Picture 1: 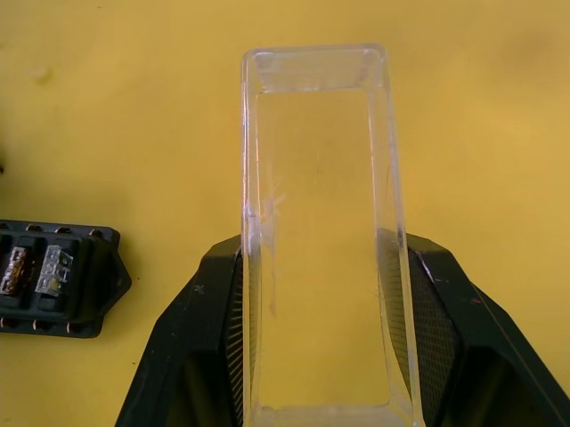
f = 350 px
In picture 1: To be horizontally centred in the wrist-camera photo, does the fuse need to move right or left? right
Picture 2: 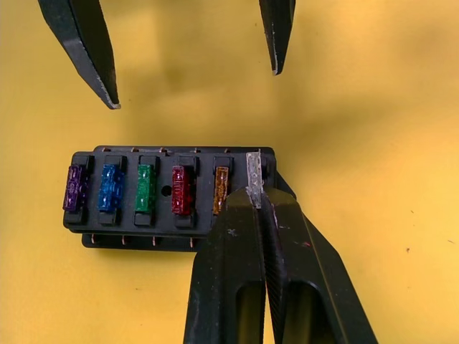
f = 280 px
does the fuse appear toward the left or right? left
